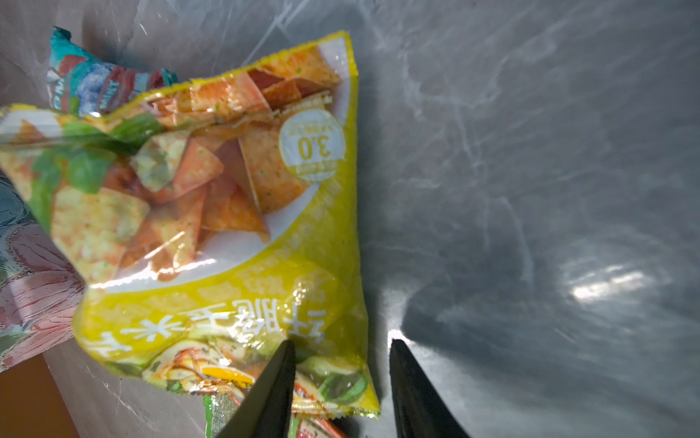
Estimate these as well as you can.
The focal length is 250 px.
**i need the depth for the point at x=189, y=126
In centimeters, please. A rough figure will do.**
Approximately 9 cm.

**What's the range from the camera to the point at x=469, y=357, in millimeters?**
Roughly 91 mm.

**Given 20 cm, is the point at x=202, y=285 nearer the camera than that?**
yes

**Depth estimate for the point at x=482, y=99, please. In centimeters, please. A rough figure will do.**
Its depth is about 7 cm.

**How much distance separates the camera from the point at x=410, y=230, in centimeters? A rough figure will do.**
Around 9 cm.

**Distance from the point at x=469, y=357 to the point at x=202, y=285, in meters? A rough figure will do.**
About 0.10 m apart.

